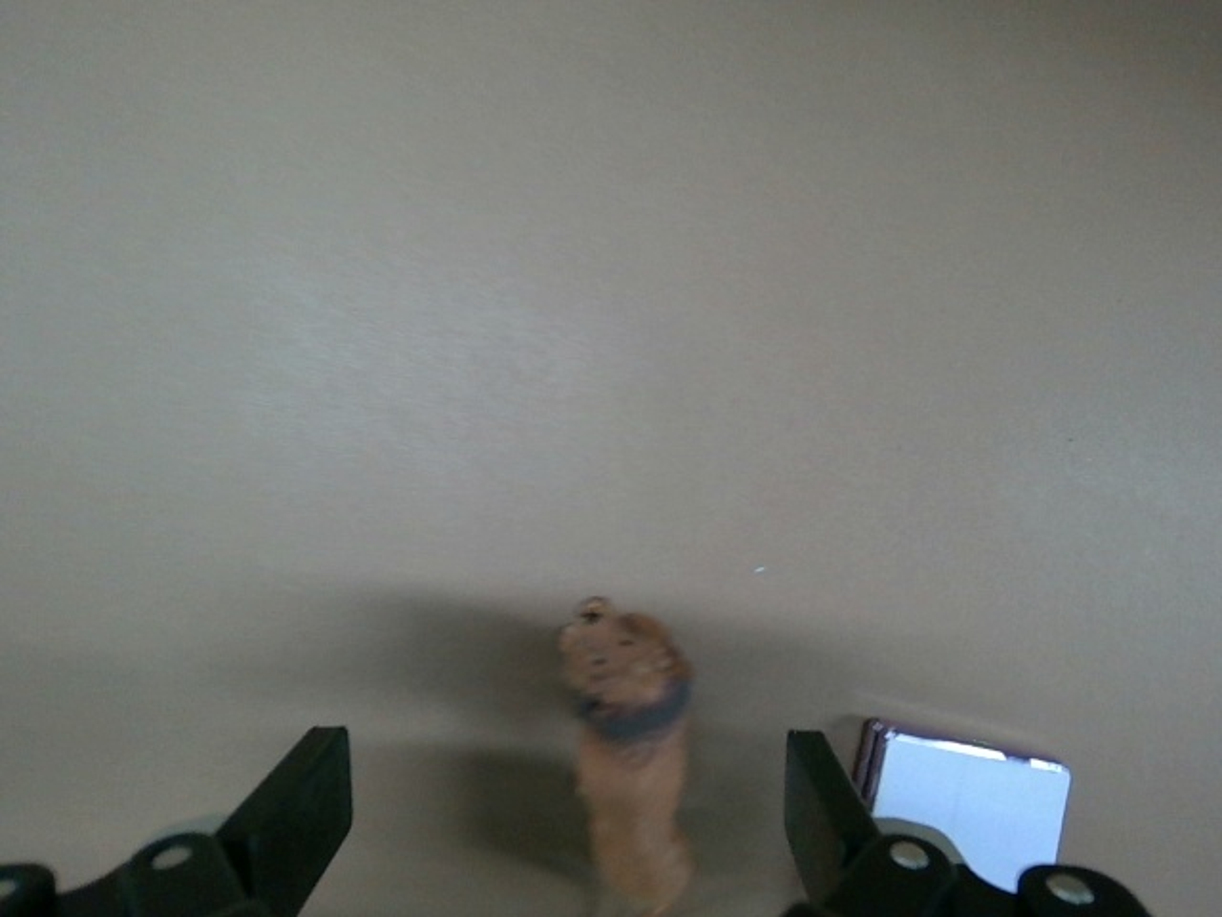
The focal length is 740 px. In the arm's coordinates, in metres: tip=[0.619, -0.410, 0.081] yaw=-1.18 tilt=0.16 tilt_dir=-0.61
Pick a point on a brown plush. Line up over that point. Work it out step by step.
Brown plush: pixel (625, 667)
Where the gripper would land: (552, 650)
Error right in the picture ≈ 0.015 m
Error up in the picture ≈ 0.012 m, after correcting for the viewing angle (in raw pixels, the point is below the landing spot)
Picture right, in the arm's axes = (cos(yaw), sin(yaw)) = (cos(-1.18), sin(-1.18)) = (0.381, -0.925)
Picture up, in the arm's axes = (-sin(yaw), cos(yaw)) = (0.925, 0.381)
Move = error right * picture right + error up * picture up = 0.015 * (0.381, -0.925) + 0.012 * (0.925, 0.381) = (0.017, -0.009) m
Target = tip + move = (0.619, -0.410) + (0.017, -0.009) = (0.636, -0.419) m
Length of the move = sqrt(0.017^2 + (-0.009)^2) = 0.019 m
Lined up to begin with (within 0.02 m)? 0.019 < 0.02, so yes
